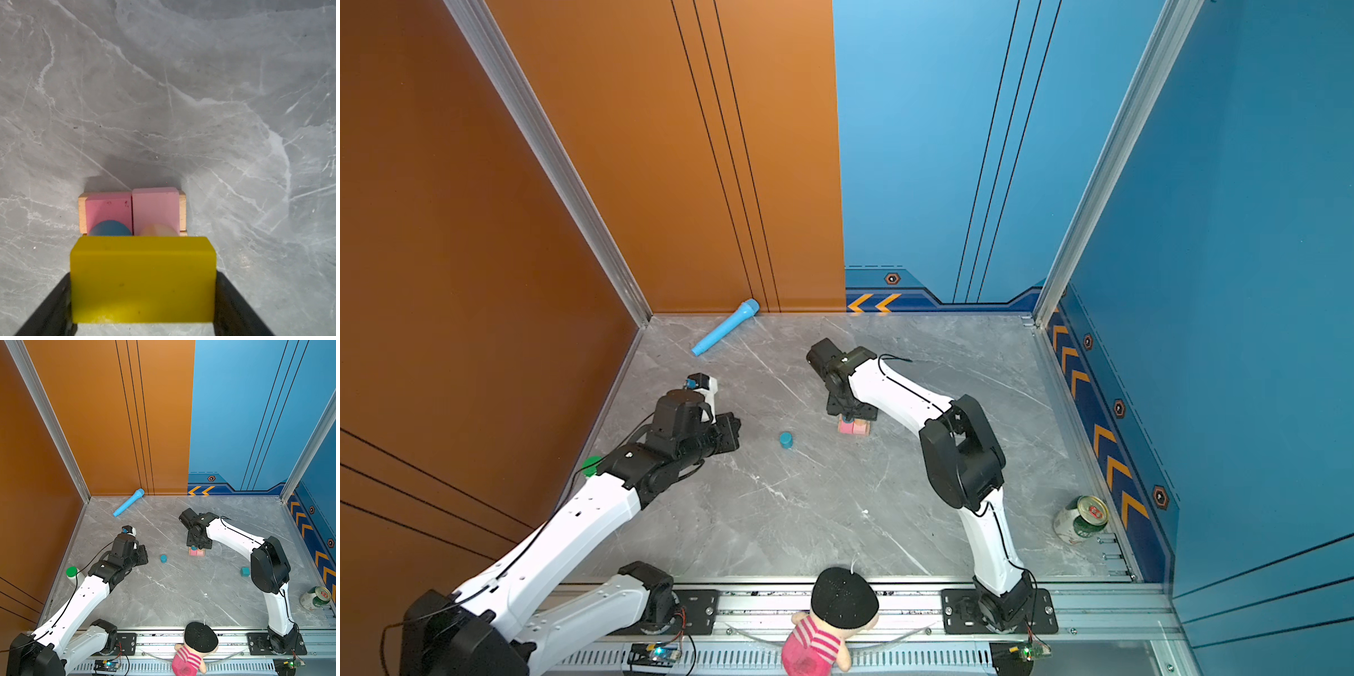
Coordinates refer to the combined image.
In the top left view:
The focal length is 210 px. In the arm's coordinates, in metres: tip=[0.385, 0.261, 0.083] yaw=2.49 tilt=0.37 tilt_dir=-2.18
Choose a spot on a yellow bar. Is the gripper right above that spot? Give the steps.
Yellow bar: at (142, 299)
Where the gripper would land: (142, 282)
Gap right in the image ≈ 0.000 m
Gap up in the image ≈ 0.001 m
Image right, in the arm's axes = (cos(yaw), sin(yaw)) = (cos(2.49), sin(2.49)) = (-0.795, 0.606)
Image up, in the arm's axes = (-sin(yaw), cos(yaw)) = (-0.606, -0.795)
Move = gap right · image right + gap up · image up = 0.000 · (-0.795, 0.606) + 0.001 · (-0.606, -0.795) = (-0.001, -0.001) m
New position = tip + move = (0.385, 0.261) + (-0.001, -0.001) = (0.384, 0.260) m
Length of the move = √((-0.001)² + (-0.001)²) = 0.001 m
Lined up (within 0.02 m)? 0.001 < 0.02, so yes
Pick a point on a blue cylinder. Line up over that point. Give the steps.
Blue cylinder: at (109, 229)
Where the gripper would land: (142, 282)
Gap right in the image ≈ -0.019 m
Gap up in the image ≈ 0.010 m
Image right, in the arm's axes = (cos(yaw), sin(yaw)) = (cos(2.49), sin(2.49)) = (-0.795, 0.606)
Image up, in the arm's axes = (-sin(yaw), cos(yaw)) = (-0.606, -0.795)
Move = gap right · image right + gap up · image up = -0.019 · (-0.795, 0.606) + 0.010 · (-0.606, -0.795) = (0.009, -0.019) m
New position = tip + move = (0.385, 0.261) + (0.009, -0.019) = (0.394, 0.242) m
Length of the move = √(0.009² + (-0.019)²) = 0.021 m
Lined up before the move (within 0.02 m)? 0.021 ≥ 0.02, so no
